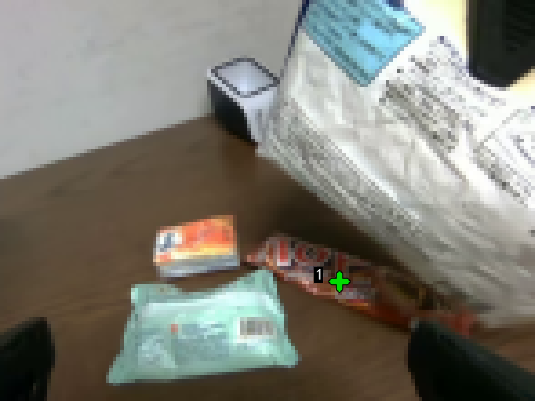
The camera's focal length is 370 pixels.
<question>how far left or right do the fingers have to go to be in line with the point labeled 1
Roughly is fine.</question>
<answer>0.09 m right</answer>
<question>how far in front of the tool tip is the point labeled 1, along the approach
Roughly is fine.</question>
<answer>roughly 0.17 m</answer>
